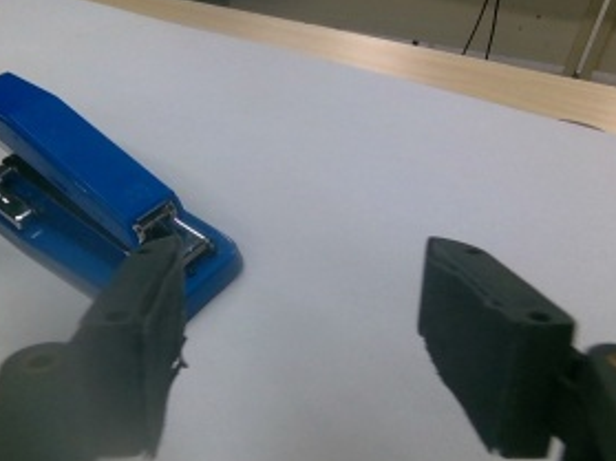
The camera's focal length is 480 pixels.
the spot at pixel <352, 186> z distance from camera:
230 millimetres
the spot at pixel <378, 351> z distance from camera:
163 millimetres
the spot at pixel <204, 455> z distance from camera:
136 millimetres
the spot at pixel <402, 226> z distance from camera:
209 millimetres
the spot at pixel <513, 230> z distance from camera:
207 millimetres
the spot at pixel <221, 409> z distance from camera:
147 millimetres
